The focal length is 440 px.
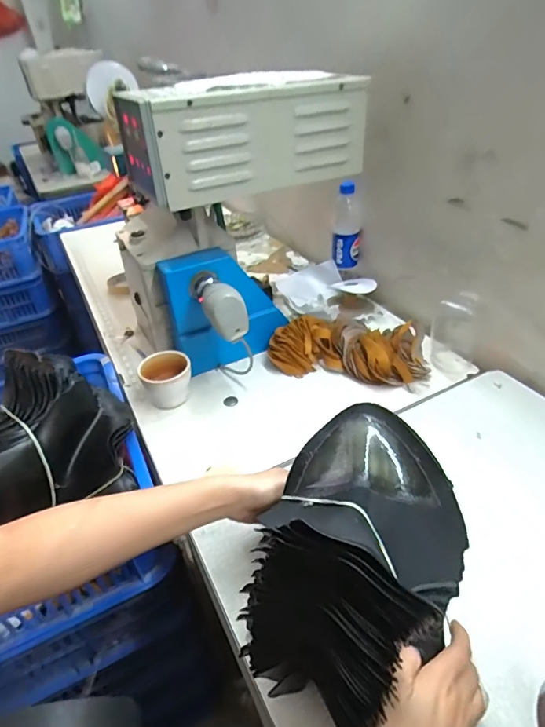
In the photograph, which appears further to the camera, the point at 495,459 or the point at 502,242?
the point at 502,242

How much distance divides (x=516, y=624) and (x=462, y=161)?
1.935 ft

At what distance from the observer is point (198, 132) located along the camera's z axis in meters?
0.561

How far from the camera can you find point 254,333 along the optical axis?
0.792m

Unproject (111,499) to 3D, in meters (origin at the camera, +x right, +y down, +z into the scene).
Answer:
(-0.158, 0.133, 0.433)

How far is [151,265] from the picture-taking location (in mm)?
699

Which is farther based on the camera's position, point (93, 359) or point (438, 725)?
point (93, 359)

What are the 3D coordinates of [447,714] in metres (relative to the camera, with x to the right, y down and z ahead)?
(0.126, 0.253, 0.320)

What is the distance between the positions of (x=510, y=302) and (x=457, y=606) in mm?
415

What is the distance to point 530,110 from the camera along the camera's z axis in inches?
20.80

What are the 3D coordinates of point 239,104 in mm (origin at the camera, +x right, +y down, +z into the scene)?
(-43, -331, 565)

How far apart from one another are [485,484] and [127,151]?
66.4 cm

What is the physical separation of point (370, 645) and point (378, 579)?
0.049 meters

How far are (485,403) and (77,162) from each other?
5.623 feet

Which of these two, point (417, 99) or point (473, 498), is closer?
point (473, 498)

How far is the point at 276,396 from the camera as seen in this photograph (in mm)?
748

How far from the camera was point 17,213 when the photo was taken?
5.219 ft

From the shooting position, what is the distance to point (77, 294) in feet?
5.192

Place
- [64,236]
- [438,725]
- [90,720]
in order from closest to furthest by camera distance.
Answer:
[438,725], [90,720], [64,236]

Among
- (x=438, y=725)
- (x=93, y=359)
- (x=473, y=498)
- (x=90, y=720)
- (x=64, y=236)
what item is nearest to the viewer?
(x=438, y=725)

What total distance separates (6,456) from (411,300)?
709 millimetres

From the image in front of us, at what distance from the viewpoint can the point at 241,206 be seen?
1.446m

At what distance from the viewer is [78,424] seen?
1.974 feet
